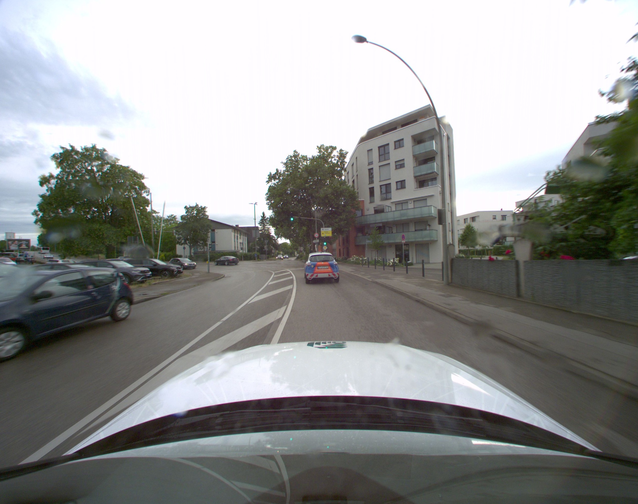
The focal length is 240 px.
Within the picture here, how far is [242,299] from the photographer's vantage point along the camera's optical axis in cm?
843

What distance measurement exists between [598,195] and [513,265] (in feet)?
7.67

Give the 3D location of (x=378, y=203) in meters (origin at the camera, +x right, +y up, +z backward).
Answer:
(8.15, 6.87, -35.16)

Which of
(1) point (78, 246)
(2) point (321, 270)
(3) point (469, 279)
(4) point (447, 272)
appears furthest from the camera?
(1) point (78, 246)

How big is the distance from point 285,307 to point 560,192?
7891 millimetres

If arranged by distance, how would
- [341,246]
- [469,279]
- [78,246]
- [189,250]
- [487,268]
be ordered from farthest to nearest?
[189,250], [341,246], [78,246], [469,279], [487,268]

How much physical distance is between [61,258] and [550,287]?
41.7 meters

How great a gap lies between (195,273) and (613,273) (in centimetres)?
2541

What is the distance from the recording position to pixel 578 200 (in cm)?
616

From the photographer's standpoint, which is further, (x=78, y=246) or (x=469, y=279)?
(x=78, y=246)

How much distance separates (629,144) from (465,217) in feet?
244

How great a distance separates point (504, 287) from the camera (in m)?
7.13

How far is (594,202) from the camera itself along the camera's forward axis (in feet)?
18.9

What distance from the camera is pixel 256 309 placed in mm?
6810

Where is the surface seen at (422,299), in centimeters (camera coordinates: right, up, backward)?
(286, -138, -686)

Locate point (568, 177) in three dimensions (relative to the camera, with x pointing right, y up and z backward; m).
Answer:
(6.31, 1.86, -6.14)

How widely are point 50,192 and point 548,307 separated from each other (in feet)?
151

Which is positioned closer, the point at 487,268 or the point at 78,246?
the point at 487,268

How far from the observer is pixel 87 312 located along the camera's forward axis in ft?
17.5

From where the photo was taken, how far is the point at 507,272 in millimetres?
7010

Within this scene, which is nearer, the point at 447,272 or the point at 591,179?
the point at 591,179

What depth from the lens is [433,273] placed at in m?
15.8

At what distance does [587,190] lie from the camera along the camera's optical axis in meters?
5.53
